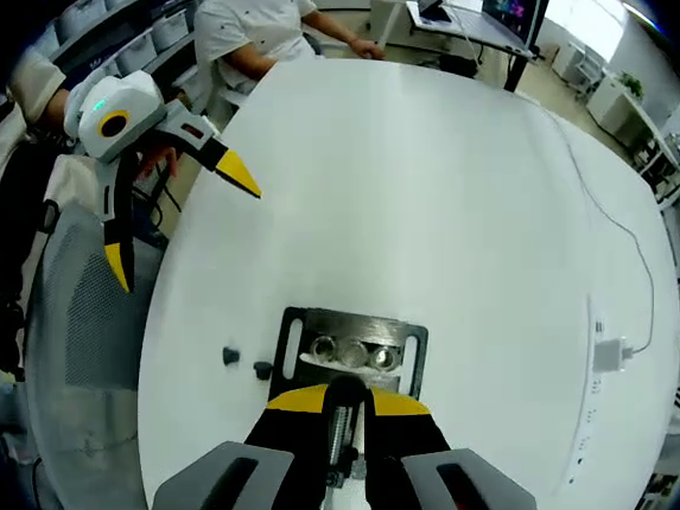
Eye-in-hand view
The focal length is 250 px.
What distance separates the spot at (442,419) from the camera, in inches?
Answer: 7.4 in
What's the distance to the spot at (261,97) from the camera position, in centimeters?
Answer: 37.2 cm
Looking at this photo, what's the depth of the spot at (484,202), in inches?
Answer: 10.7 in
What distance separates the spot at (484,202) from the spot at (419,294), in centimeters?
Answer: 15.0 cm
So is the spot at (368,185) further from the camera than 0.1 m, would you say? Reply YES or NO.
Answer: YES
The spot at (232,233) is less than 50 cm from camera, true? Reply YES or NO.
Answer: YES
